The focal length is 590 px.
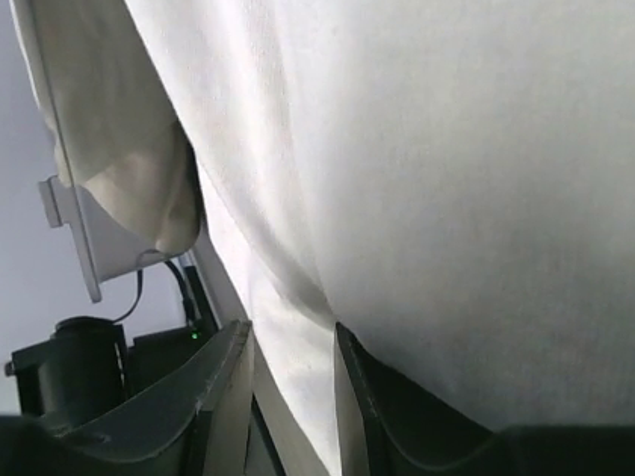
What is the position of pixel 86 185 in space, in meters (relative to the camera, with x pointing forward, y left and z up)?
(0.395, 0.155, 0.035)

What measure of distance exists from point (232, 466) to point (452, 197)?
0.063 m

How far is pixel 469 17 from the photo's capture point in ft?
0.308

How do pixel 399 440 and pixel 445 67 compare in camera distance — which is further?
pixel 445 67

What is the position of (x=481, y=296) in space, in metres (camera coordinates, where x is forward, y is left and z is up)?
(0.105, -0.029, -0.011)

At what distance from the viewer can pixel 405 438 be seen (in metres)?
0.074

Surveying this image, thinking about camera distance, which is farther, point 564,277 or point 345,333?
point 345,333

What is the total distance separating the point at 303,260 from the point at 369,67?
56 millimetres

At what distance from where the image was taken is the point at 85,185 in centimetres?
39.5

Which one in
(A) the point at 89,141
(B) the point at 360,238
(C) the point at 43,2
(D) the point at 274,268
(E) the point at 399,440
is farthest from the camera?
(A) the point at 89,141

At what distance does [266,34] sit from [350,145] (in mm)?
33

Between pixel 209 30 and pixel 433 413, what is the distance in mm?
104

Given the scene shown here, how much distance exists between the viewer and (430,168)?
107 mm

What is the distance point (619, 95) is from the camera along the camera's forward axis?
0.079m

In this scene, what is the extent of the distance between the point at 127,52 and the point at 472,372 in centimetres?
31.5

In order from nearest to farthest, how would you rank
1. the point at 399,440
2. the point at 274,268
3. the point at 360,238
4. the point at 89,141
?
the point at 399,440 < the point at 360,238 < the point at 274,268 < the point at 89,141

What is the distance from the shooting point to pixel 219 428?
0.296ft

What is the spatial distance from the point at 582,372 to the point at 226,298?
354 mm

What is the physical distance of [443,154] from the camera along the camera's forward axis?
10.4 centimetres

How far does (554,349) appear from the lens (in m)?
0.096

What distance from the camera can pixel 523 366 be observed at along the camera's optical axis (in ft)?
0.333

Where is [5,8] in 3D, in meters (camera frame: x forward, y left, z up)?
(0.595, 0.316, 0.232)

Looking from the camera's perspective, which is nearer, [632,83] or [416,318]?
[632,83]
